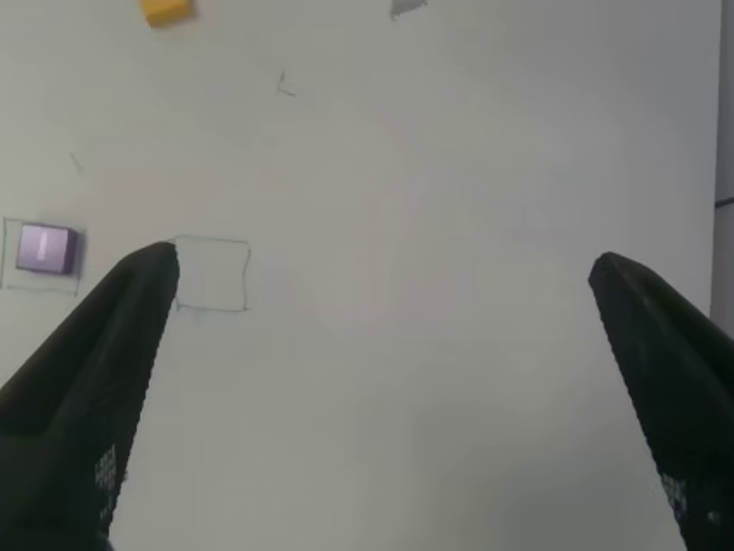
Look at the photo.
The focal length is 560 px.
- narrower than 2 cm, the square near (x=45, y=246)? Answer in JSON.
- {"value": false}
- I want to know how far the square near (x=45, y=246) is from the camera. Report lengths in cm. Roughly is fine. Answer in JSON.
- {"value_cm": 35}
